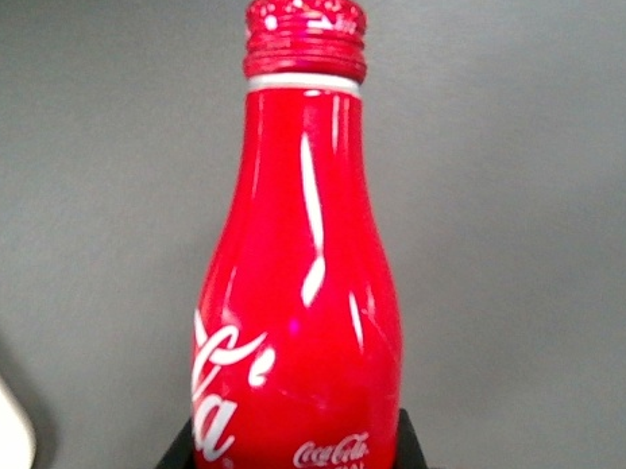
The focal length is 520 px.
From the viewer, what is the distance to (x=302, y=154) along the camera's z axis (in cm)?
10.8

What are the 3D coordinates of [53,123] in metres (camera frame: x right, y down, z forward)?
(-0.136, -0.058, 0.276)

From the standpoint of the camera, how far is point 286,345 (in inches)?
4.05

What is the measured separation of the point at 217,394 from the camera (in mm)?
108

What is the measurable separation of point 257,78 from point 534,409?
28.8cm

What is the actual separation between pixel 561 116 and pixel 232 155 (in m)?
0.19

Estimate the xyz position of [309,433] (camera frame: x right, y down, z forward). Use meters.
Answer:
(-0.001, 0.040, 0.102)

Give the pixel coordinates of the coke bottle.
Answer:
(300, 336)

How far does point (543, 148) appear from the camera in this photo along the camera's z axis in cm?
30.1

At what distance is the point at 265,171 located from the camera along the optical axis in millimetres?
110

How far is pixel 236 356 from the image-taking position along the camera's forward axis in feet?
0.35

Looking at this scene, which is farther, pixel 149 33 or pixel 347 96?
pixel 149 33

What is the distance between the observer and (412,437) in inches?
4.93

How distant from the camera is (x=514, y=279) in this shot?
0.30 m

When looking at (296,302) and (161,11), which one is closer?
(296,302)

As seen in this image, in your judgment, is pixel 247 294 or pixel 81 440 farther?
pixel 81 440

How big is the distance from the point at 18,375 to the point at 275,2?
265 millimetres

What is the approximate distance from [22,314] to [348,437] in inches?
9.51
